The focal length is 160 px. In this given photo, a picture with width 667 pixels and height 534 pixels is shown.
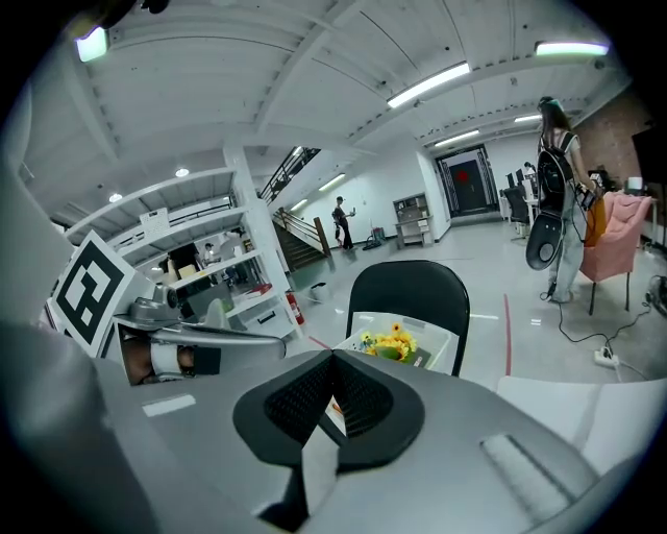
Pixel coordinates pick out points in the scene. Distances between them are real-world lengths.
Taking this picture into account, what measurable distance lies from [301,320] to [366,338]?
1565mm

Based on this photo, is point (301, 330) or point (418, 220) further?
point (418, 220)

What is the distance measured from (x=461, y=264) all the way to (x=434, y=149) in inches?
162.14

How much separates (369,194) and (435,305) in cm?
463.8

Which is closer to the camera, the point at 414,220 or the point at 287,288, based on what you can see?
the point at 287,288

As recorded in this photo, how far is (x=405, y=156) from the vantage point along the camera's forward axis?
3.20m

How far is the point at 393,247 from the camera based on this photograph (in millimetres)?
3953

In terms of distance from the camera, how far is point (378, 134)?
277.8 cm

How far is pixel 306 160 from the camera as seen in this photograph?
13.635 feet

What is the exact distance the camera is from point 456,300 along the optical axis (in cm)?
35.1

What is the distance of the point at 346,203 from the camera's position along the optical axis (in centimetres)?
498.1

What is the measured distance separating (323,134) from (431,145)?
3316mm

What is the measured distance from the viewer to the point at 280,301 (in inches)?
58.80

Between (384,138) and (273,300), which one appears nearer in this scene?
(273,300)

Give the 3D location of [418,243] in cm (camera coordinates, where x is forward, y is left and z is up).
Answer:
(397.9, -233.7, 76.6)

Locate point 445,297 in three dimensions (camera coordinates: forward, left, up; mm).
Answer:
(378, -310, -73)

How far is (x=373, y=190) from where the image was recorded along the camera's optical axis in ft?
13.69
